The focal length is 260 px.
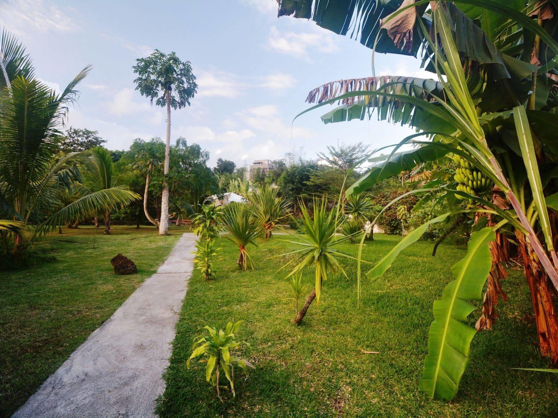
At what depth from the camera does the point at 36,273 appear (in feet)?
17.6

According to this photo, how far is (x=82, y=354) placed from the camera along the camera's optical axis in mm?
2460

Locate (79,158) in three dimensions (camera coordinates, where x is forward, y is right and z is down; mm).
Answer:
(7455, -5739, -1457)

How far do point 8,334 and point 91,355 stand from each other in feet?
3.81

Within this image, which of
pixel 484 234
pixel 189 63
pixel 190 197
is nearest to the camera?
pixel 484 234

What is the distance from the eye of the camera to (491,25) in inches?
95.2

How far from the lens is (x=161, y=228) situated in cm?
1399

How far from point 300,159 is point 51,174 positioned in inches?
1081

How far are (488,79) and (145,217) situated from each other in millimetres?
21451

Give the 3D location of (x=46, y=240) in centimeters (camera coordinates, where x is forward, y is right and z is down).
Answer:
(985, -886, 119)

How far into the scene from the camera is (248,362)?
7.31ft

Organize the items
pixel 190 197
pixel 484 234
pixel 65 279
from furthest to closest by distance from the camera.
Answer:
1. pixel 190 197
2. pixel 65 279
3. pixel 484 234

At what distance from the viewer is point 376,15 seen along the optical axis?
2.90 m

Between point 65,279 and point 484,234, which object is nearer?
point 484,234

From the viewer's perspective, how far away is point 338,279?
492 centimetres

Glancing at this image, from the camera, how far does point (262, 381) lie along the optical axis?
2175 mm

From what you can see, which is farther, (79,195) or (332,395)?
(79,195)

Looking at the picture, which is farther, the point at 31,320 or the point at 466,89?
the point at 31,320

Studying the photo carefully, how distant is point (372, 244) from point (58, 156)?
9556mm

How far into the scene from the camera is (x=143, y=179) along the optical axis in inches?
651

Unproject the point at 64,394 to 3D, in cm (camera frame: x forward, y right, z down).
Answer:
(191, -158, 137)

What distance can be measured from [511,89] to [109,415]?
379 cm

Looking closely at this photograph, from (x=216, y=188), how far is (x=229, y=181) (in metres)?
10.2
